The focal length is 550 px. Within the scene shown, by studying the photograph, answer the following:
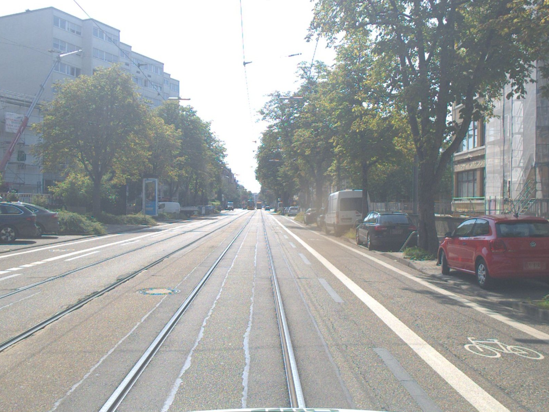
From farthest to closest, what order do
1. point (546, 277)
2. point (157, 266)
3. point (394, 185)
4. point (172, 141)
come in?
point (394, 185) > point (172, 141) > point (157, 266) > point (546, 277)

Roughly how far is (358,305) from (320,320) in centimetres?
148

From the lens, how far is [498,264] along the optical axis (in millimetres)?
11016

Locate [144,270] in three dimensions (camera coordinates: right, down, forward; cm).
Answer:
(-302, 142, 1282)

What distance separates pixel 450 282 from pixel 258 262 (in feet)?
16.4

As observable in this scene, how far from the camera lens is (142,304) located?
848 cm

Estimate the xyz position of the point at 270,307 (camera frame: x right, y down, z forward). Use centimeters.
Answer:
(-6, 146, 843)

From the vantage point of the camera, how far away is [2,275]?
1192 cm

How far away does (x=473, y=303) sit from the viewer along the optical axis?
9341 millimetres

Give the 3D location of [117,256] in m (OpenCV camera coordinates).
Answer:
(-4.68, 1.43, 16.42)

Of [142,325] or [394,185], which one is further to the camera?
[394,185]

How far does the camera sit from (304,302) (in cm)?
886

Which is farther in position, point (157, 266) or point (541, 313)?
point (157, 266)

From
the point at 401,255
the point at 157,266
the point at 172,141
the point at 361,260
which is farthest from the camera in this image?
the point at 172,141

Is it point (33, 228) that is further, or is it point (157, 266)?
point (33, 228)

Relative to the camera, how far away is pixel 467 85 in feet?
57.5

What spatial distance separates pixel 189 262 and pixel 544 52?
372 inches

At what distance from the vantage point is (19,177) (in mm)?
58958

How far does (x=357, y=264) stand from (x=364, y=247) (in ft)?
24.8

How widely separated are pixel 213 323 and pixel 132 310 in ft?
4.50

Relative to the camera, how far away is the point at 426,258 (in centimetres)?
1651

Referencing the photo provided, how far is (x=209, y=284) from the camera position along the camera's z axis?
35.4 feet

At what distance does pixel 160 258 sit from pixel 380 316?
9205 millimetres
